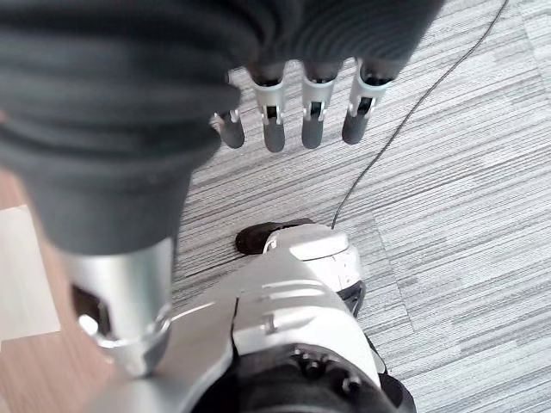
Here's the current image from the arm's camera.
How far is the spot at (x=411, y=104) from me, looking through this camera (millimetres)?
~572 millimetres
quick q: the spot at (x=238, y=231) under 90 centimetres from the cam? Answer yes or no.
yes
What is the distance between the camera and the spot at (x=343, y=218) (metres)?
~0.591 metres
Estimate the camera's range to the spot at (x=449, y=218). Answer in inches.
~22.9 inches
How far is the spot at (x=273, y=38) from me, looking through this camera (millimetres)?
~67 millimetres
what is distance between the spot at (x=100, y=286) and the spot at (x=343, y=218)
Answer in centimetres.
~56.9 centimetres
